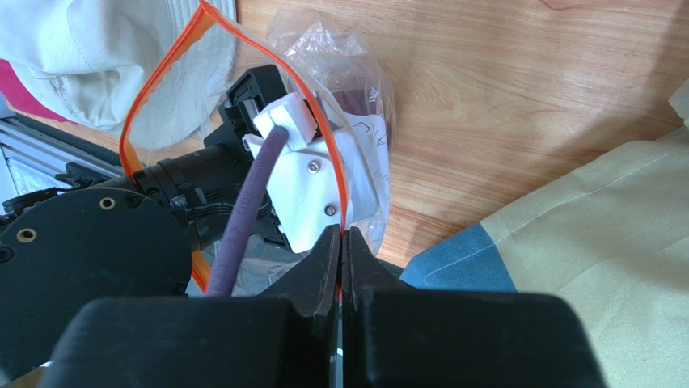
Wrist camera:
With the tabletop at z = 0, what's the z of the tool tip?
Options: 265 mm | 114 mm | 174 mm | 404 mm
174 mm
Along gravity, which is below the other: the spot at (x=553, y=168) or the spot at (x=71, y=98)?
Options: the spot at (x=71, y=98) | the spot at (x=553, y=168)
the spot at (x=553, y=168)
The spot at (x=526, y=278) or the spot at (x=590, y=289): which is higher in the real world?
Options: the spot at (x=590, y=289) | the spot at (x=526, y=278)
the spot at (x=590, y=289)
